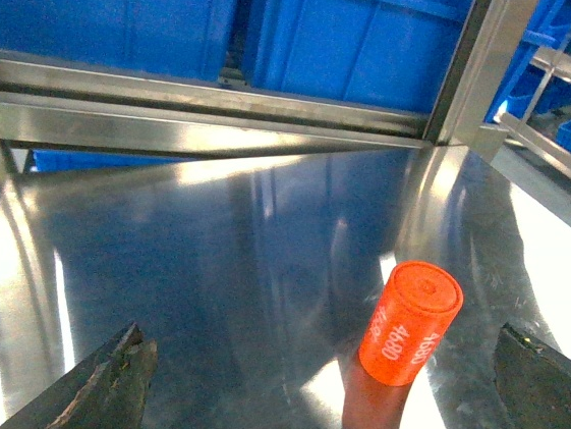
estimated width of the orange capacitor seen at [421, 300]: 4.5 centimetres.
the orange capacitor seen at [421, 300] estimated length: 9.3 centimetres.
